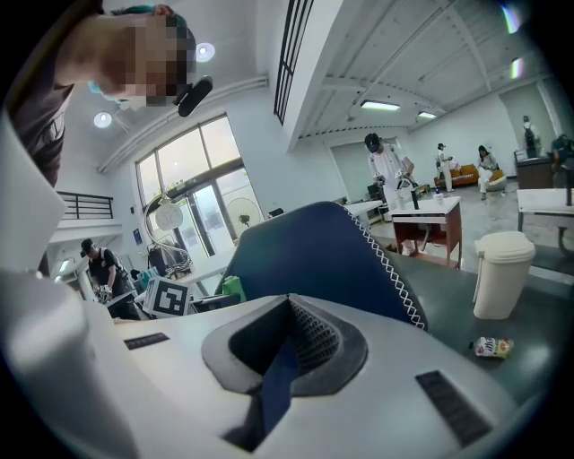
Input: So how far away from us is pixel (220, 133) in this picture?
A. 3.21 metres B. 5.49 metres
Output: A.
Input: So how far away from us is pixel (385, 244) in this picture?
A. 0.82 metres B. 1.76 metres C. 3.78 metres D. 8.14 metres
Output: B.
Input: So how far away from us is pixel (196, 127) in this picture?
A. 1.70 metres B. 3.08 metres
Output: B.
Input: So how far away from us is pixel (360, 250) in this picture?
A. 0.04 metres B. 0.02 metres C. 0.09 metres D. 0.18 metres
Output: D.
